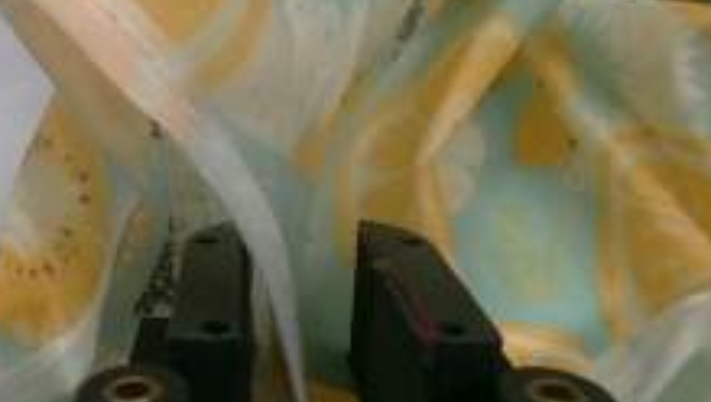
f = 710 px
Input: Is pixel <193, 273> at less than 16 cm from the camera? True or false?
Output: True
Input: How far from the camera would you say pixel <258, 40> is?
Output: 7.0 cm
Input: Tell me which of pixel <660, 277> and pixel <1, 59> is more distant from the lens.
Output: Pixel <1, 59>
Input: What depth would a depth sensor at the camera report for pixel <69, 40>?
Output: 5.8 cm
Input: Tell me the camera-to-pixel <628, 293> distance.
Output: 10.4 cm
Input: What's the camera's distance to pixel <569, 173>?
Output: 11.1 cm
